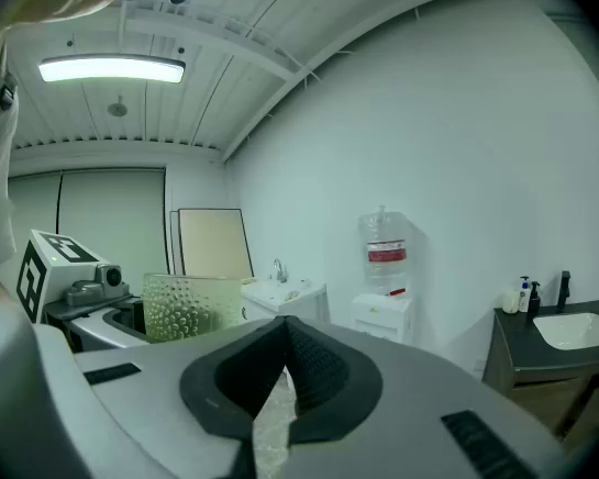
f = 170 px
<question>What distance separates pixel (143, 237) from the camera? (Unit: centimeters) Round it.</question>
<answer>178 centimeters</answer>
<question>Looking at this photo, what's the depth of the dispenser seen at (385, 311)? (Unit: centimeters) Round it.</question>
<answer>74 centimeters</answer>
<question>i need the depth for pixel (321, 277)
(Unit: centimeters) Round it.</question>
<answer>139 centimeters</answer>
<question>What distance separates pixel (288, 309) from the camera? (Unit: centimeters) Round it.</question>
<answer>109 centimeters</answer>
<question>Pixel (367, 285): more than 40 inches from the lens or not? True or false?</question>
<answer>False</answer>
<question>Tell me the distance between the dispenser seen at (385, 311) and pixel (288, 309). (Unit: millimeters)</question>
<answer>619 millimeters</answer>
